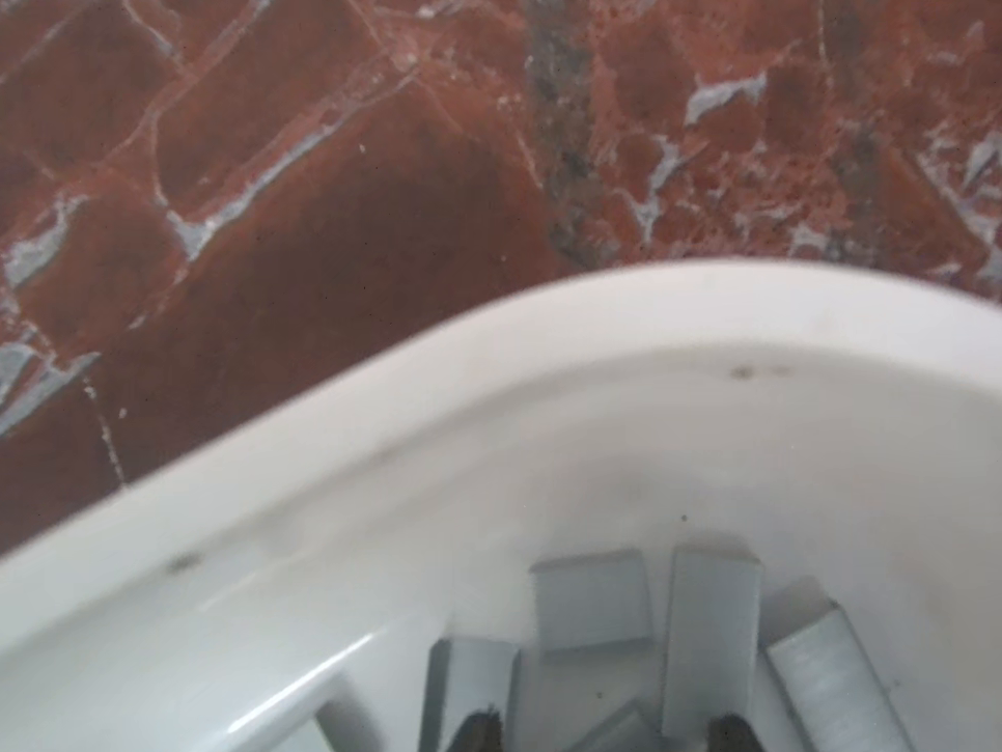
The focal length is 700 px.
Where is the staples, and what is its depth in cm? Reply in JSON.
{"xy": [841, 734], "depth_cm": 9.8}
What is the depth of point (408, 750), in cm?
10.4
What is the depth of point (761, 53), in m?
0.119
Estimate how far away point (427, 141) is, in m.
0.120
